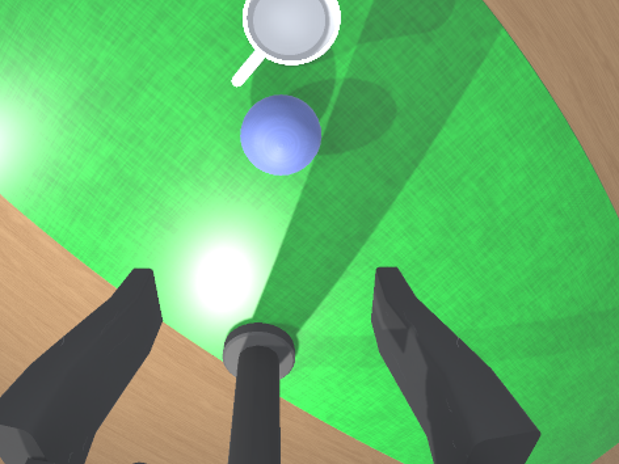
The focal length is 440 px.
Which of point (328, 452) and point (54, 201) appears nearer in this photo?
point (54, 201)

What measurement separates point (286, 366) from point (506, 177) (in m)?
0.344

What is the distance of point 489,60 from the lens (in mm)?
390

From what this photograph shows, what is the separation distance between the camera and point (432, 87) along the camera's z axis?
1.313 feet

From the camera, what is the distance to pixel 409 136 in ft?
1.385

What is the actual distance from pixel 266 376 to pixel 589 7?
1.457m

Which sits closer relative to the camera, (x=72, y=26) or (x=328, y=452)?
(x=72, y=26)

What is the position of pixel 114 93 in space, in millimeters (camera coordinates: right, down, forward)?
(-190, -135, 381)

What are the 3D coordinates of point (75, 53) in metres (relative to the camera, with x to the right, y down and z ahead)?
(-0.229, -0.175, 0.358)

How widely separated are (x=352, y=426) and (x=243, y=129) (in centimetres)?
47.7

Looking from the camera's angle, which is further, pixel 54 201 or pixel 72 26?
pixel 54 201

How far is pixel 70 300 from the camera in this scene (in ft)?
4.763

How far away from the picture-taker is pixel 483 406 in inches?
3.17

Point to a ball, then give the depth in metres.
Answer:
(281, 135), 0.343 metres

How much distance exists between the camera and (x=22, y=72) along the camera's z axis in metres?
0.359

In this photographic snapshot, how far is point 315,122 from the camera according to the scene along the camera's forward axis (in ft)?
1.180

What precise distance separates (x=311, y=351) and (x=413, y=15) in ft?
1.336

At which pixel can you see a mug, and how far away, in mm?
(289, 21), 361 mm

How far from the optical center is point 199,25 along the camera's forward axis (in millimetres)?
360
